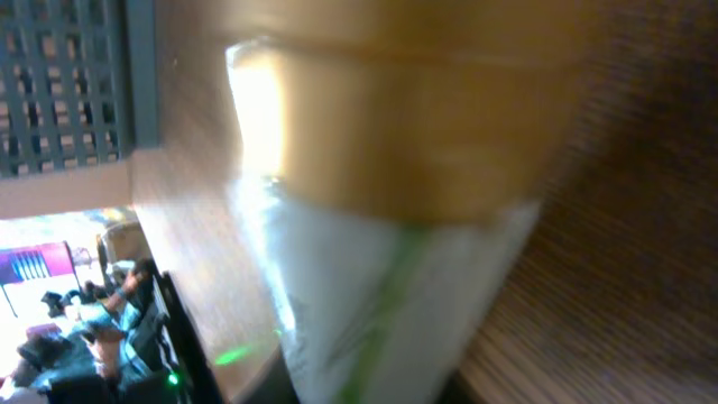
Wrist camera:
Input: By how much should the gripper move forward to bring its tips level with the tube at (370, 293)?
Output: 0.033 m
